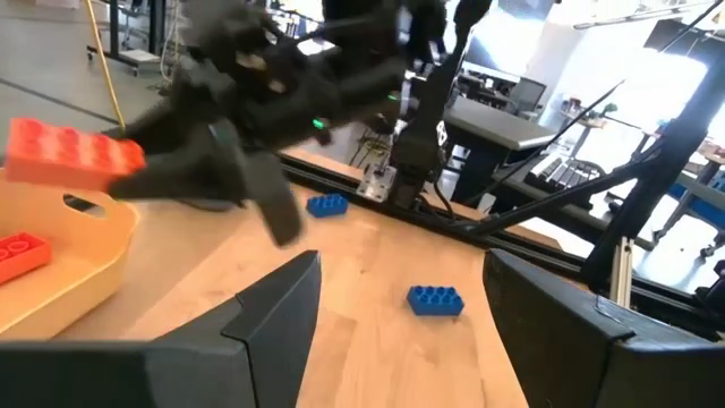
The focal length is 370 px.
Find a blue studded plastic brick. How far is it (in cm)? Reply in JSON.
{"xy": [434, 300], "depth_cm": 44.3}
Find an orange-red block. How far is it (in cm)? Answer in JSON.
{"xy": [59, 156], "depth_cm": 20.1}
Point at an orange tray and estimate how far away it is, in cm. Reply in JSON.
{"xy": [36, 311], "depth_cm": 24.4}
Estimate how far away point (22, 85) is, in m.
2.757
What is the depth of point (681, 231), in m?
3.350
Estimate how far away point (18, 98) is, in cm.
254.2
